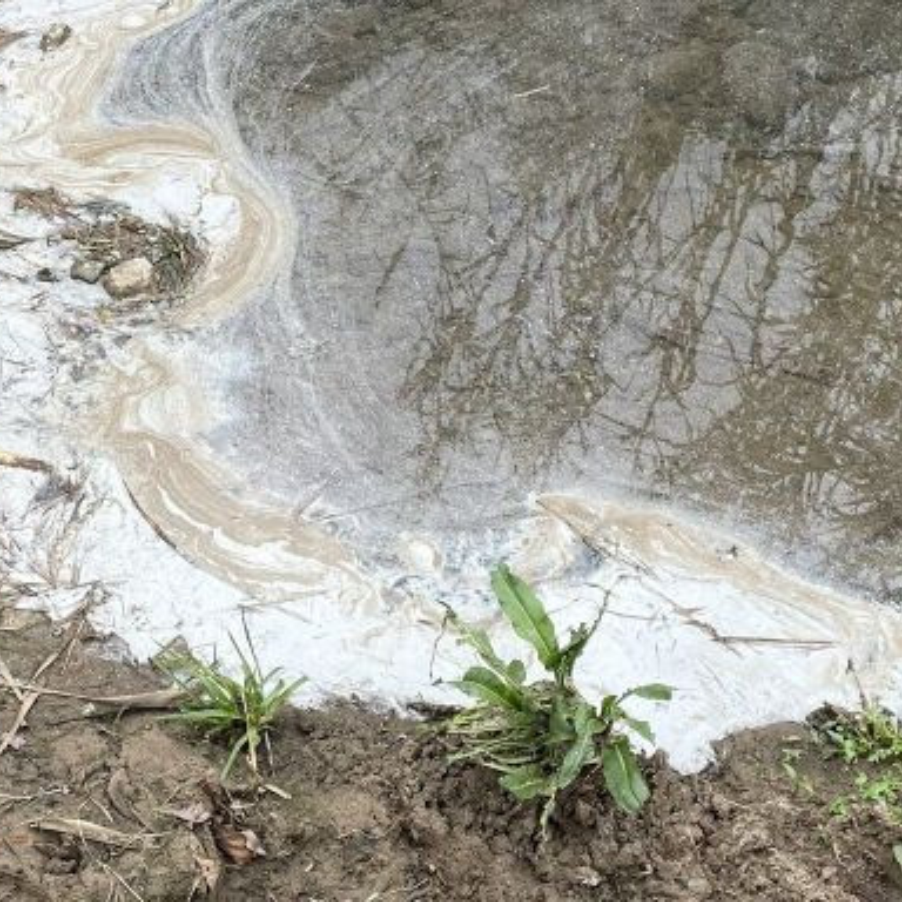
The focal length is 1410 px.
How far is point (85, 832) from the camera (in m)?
2.584
